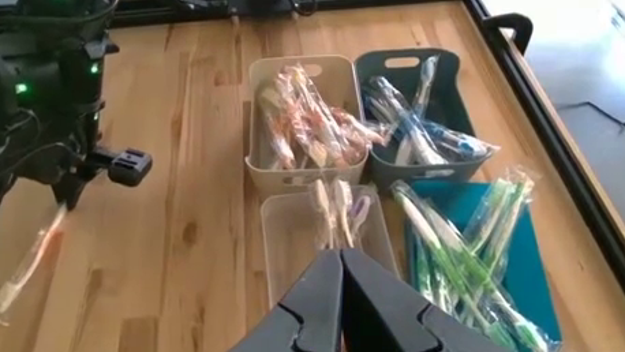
The estimated depth of pixel [236, 6] from the camera is 78 cm.
Going straight from pixel [560, 251] to pixel [396, 37] covers 43 cm.
Of pixel [396, 37] and pixel [93, 257], the one nearer the lens is pixel [93, 257].
